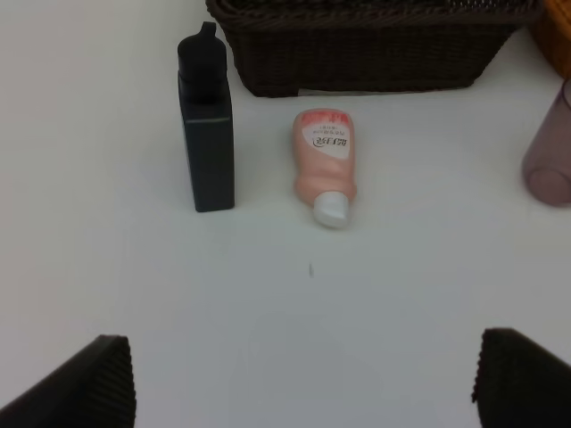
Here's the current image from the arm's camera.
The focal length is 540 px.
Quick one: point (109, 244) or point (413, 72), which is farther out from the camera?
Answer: point (413, 72)
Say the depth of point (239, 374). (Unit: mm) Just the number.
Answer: 371
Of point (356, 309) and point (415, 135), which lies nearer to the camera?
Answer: point (356, 309)
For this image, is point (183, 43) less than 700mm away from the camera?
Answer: Yep
